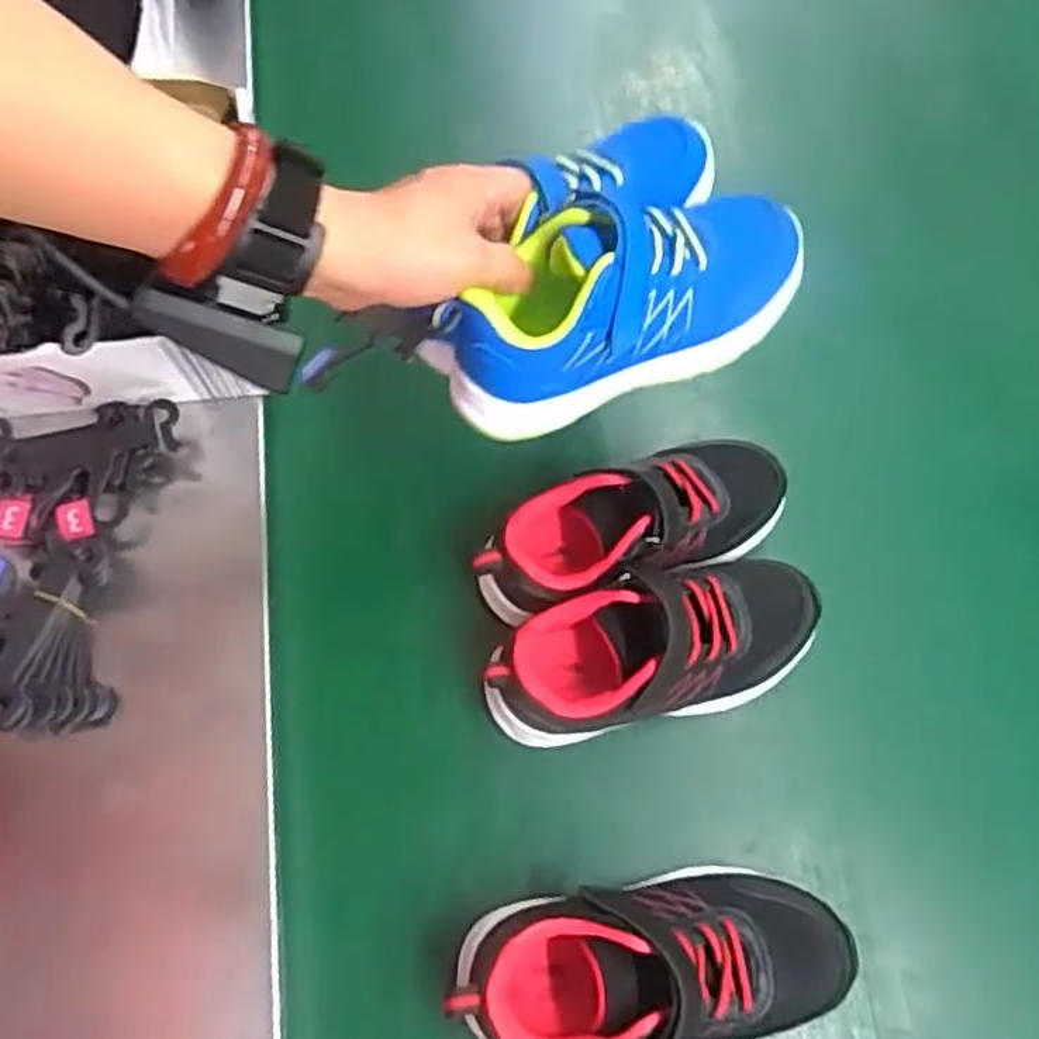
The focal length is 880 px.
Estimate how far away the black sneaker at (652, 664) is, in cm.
50.0
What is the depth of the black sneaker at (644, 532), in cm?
52.9
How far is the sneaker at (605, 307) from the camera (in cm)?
44.5
